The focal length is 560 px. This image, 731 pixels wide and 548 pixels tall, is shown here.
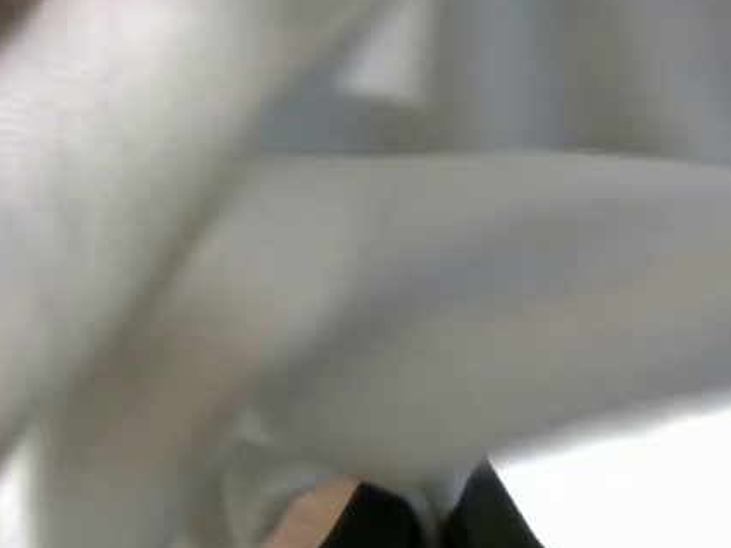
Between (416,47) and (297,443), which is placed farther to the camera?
(297,443)

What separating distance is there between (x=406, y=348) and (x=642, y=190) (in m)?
0.062

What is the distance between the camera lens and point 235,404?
11.8 centimetres

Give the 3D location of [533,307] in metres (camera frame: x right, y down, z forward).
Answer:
(0.038, 0.008, 0.123)

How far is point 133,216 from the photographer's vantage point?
101mm

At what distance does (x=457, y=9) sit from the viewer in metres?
0.096

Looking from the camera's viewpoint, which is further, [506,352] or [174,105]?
[506,352]

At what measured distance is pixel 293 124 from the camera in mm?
99

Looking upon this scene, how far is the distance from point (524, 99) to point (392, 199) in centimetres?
3.2

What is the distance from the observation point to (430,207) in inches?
4.29

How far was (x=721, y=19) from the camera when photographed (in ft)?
0.348

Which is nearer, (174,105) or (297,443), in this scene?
(174,105)

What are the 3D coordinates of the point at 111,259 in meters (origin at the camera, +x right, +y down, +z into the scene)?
(-0.044, -0.003, 0.104)

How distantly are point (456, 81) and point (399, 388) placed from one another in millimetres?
65

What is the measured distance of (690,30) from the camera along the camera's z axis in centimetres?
10.6

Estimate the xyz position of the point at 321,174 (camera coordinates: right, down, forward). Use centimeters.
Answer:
(-0.8, -1.8, 10.3)

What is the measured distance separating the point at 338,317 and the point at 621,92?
0.241ft

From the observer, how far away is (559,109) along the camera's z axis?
0.106 meters

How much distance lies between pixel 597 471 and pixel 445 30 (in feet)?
0.394

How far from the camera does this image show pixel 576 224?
11.6 cm

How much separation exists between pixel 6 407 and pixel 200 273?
4.3 cm
